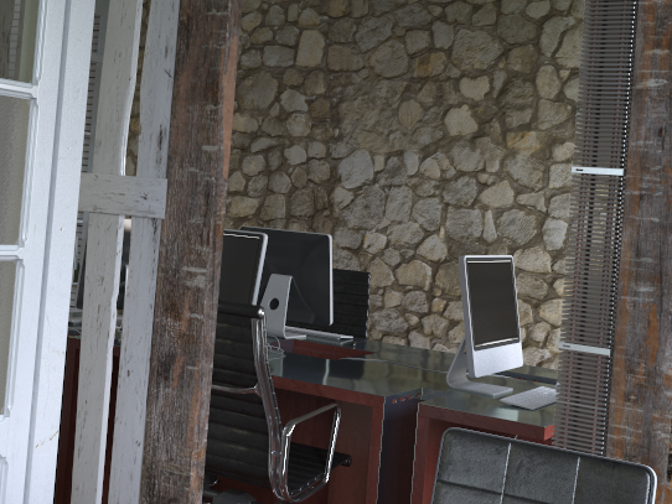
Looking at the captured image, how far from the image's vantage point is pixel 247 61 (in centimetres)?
651

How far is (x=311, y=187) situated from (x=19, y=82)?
3.57 m

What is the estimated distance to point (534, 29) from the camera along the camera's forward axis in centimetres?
567

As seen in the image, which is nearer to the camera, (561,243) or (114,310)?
(114,310)

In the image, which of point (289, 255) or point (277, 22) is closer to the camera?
point (289, 255)

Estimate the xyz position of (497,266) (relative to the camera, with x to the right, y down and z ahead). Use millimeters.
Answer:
(592, 51, 4138)

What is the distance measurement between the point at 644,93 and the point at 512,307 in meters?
1.85

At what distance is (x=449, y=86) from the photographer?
232 inches

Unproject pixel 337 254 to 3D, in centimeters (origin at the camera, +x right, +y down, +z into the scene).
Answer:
(1, 1, 621)

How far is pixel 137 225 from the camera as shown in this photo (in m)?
3.27

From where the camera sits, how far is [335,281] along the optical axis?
18.5 ft

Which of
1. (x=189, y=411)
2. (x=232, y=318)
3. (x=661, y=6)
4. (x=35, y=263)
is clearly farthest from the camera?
(x=232, y=318)

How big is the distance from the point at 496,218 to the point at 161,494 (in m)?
3.01

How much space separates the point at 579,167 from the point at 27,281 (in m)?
1.44

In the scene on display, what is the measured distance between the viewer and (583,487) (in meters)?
2.22

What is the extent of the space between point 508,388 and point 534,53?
7.19 feet

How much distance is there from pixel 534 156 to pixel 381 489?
8.02 feet

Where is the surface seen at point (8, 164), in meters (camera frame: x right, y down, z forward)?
(-0.86, -0.23, 2.80)

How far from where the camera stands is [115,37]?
3.32m

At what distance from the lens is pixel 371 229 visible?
6.11 meters

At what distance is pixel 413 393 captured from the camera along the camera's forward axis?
394 cm

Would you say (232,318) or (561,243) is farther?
(561,243)

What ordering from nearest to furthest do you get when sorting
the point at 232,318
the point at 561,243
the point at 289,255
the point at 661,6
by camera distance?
the point at 661,6 < the point at 232,318 < the point at 289,255 < the point at 561,243
